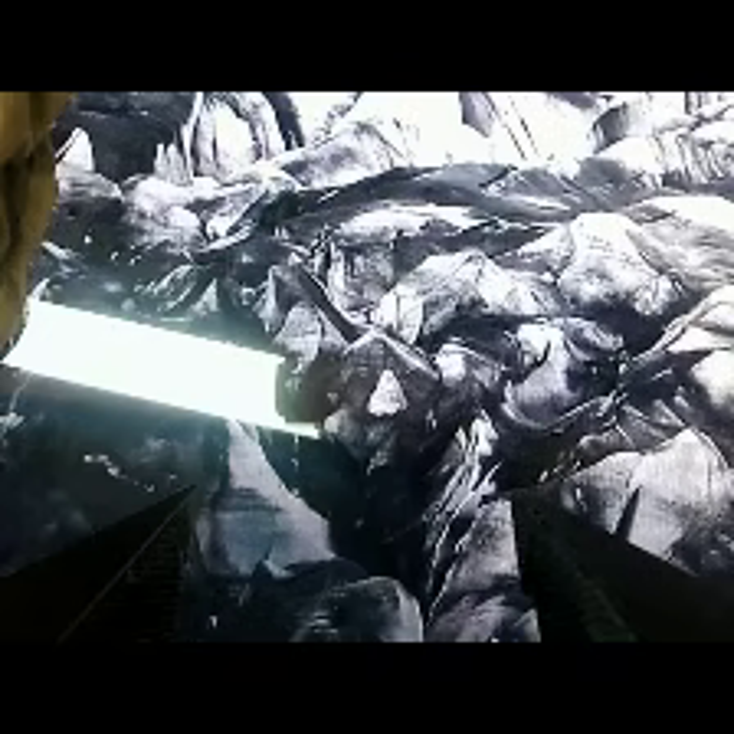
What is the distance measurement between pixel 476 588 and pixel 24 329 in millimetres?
222

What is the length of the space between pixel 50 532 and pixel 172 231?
0.143 m

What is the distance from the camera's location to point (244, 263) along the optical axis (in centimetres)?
32.5

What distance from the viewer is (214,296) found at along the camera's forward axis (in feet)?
1.068

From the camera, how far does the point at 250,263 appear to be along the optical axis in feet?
1.066

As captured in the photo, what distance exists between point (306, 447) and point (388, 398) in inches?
1.61

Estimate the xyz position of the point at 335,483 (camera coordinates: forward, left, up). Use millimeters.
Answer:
(339, 3, -44)

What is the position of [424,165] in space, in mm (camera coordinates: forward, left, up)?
(320, -33, 87)

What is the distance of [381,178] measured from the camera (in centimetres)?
32.1

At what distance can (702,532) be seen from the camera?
33.4cm

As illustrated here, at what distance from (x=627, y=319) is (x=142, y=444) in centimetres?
21.1

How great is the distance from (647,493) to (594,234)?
0.366 ft

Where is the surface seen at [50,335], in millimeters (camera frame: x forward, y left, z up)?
(329, 122, 19)

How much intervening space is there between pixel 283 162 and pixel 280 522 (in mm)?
152

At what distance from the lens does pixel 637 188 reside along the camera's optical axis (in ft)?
1.043

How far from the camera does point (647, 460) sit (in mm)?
332

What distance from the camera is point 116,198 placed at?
1.042 ft

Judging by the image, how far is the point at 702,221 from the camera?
31.8 centimetres
